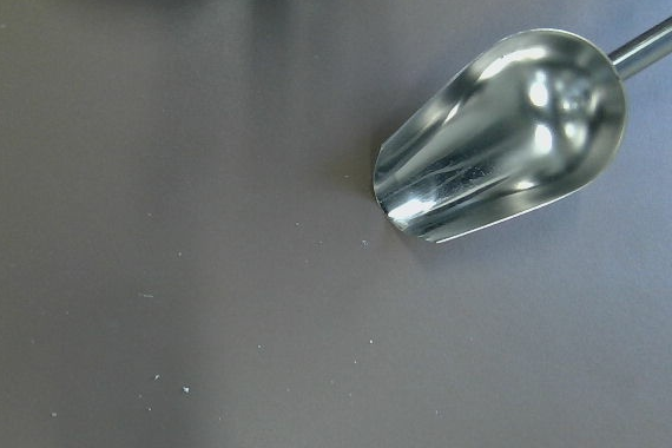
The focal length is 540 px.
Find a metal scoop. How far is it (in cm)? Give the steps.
Location: (526, 124)
Edge pixels: (483, 54), (580, 186)
Size in pixels = √((580 - 483)² + (186 - 54)²) = 164 px
Real size ≈ 9.6 cm
Distance = focal length · real size / size in pixels = 540 · 9.6 / 164 = 31.6 cm
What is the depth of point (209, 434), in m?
0.33
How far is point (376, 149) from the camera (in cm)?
34.5
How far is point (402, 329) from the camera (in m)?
0.34
